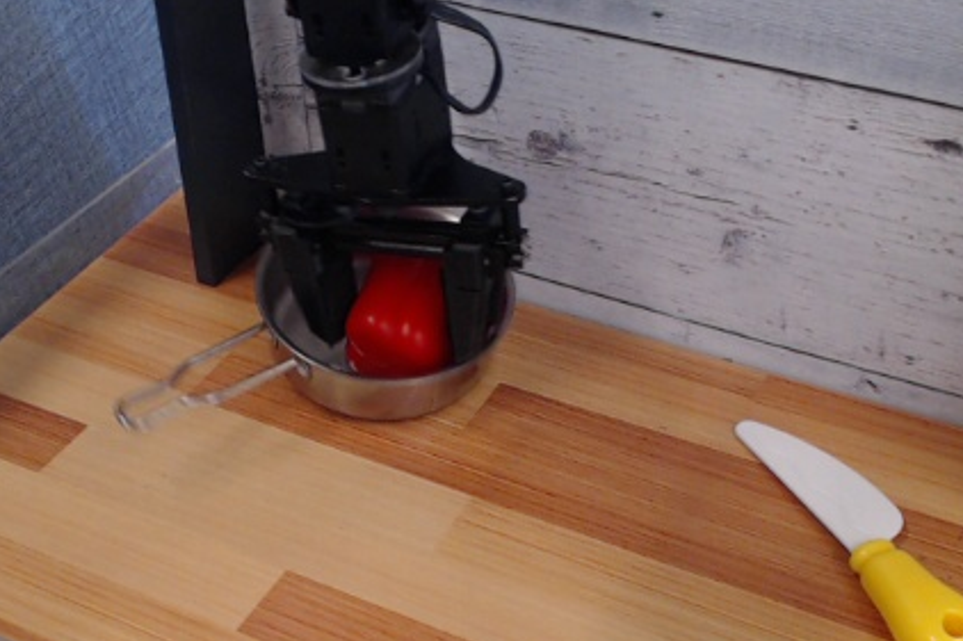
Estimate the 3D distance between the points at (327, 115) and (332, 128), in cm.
0.5
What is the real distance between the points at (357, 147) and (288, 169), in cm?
4.1
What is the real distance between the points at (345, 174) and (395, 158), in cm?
2.1
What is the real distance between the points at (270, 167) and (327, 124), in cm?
4.4
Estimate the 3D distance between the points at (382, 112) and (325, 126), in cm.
2.3
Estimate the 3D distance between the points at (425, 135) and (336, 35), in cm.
5.2
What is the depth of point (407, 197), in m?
0.471
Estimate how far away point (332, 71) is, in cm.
44.5
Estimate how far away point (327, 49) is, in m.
0.439
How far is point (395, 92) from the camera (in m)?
0.446
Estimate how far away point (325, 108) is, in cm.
45.6
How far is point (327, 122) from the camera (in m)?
0.459
